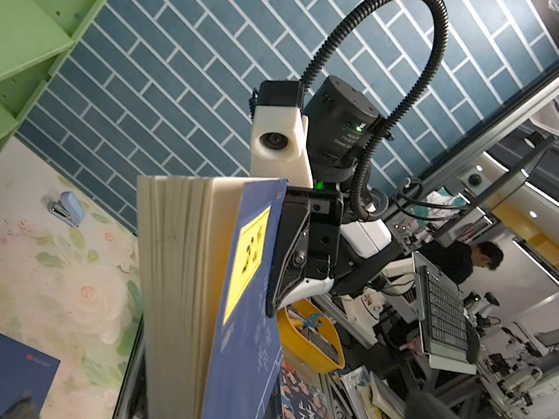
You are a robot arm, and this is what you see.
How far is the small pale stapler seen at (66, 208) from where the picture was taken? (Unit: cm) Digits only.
65
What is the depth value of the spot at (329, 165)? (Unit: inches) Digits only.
14
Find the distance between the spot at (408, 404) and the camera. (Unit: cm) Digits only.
10
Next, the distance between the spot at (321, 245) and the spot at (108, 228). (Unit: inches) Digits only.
23
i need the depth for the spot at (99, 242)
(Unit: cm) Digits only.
71
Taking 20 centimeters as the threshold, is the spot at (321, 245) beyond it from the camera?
Yes
